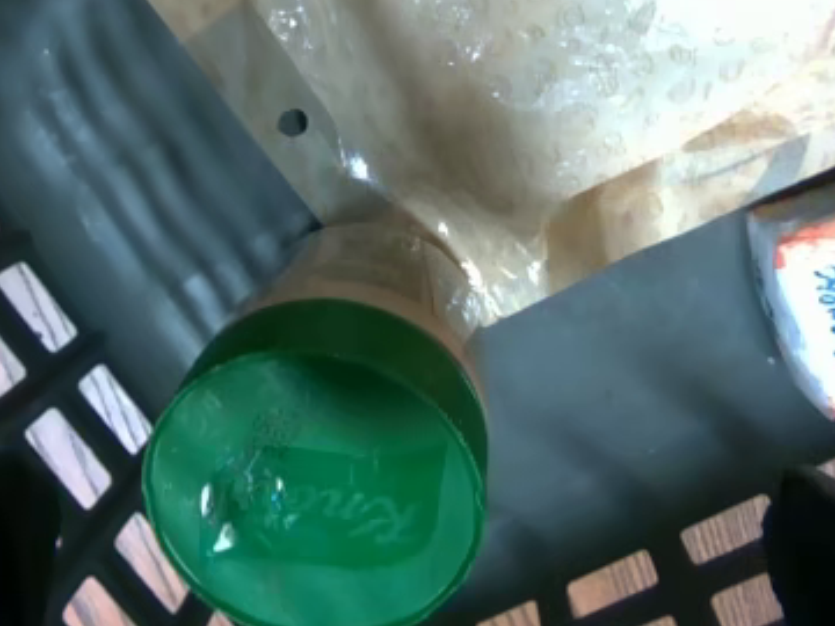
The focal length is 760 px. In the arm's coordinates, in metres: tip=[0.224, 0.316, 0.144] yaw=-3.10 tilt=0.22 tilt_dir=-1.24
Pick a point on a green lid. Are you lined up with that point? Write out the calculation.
Green lid: at (316, 448)
Where the gripper would land: (416, 358)
Error right in the picture ~ -0.019 m
Error up in the picture ~ -0.016 m
Picture right, in the arm's axes = (cos(yaw), sin(yaw)) = (cos(-3.10), sin(-3.10)) = (-0.999, -0.042)
Picture up, in the arm's axes = (-sin(yaw), cos(yaw)) = (0.042, -0.999)
Move = error right * picture right + error up * picture up = -0.019 * (-0.999, -0.042) + (-0.016) * (0.042, -0.999) = (0.018, 0.017) m
Target = tip + move = (0.224, 0.316) + (0.018, 0.017) = (0.242, 0.333) m
Distance to move = sqrt(0.018**2 + 0.017**2) = 0.025 m
Lined up (within 0.02 m)? 0.025 >= 0.02, so no
